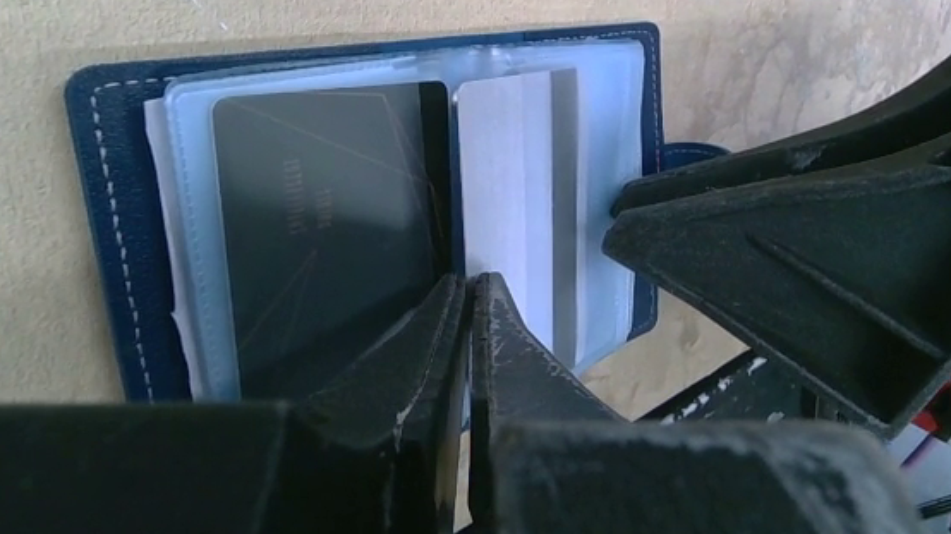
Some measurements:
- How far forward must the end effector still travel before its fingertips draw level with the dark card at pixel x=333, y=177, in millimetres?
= 8
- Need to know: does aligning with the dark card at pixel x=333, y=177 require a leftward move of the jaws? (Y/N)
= Y
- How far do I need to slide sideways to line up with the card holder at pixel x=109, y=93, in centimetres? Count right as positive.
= -5.7
